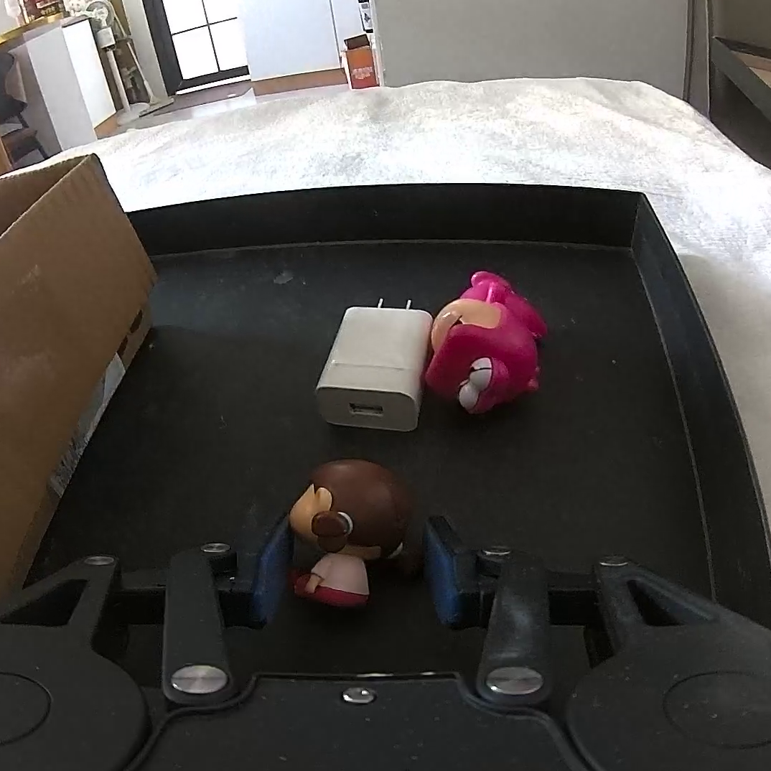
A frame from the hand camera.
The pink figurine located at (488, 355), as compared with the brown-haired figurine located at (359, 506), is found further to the right in the image.
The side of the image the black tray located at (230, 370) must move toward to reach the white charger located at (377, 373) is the right.
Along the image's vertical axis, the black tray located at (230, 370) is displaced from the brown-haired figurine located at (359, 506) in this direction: up.
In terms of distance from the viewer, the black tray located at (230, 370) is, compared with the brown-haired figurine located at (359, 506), farther.
